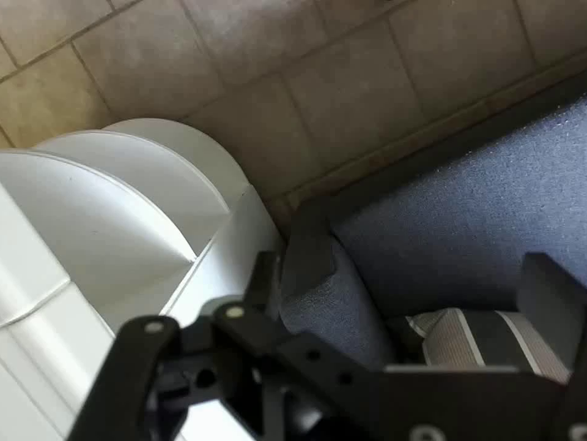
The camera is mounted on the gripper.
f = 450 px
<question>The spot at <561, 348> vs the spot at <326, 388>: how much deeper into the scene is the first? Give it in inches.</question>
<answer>1.9 inches</answer>
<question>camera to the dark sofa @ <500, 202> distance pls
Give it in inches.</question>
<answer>31.7 inches</answer>
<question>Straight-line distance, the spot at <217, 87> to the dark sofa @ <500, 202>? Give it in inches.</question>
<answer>30.0 inches</answer>
